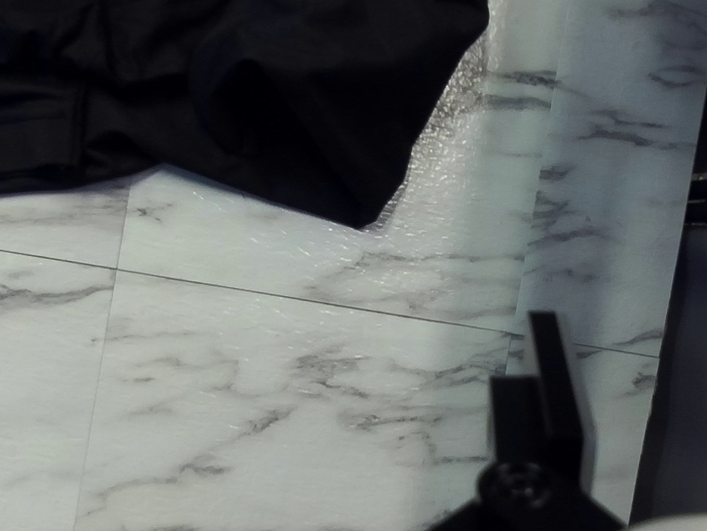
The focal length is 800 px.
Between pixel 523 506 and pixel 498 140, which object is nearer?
pixel 523 506

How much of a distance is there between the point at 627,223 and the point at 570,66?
0.143 m

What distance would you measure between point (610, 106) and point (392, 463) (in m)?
0.352

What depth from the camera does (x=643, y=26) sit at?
68.0 centimetres

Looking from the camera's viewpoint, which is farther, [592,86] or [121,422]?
[592,86]

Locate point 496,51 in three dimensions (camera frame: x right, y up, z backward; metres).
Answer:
(0.115, 0.170, -0.638)

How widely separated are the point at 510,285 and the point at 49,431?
0.355m

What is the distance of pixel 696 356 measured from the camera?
0.683m

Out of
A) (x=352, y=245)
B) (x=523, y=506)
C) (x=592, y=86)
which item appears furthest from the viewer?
(x=592, y=86)

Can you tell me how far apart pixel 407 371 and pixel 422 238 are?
0.105 meters

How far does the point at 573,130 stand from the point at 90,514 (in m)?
0.471

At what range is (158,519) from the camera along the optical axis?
567 millimetres

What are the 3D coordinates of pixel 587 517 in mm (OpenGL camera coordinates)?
(28, -30, -91)

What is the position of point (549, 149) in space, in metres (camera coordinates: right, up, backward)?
(0.164, 0.097, -0.655)

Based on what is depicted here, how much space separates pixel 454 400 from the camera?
0.633m

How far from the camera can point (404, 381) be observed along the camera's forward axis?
2.033 feet

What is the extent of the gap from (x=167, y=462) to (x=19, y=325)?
0.131 metres

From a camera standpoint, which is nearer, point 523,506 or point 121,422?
point 523,506

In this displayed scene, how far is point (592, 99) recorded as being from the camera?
2.186ft

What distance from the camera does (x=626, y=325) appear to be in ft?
2.237

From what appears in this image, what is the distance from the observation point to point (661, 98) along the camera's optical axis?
0.687m

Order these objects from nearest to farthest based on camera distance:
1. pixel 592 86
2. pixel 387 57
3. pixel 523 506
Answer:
pixel 523 506
pixel 387 57
pixel 592 86

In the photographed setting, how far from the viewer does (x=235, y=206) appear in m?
0.579
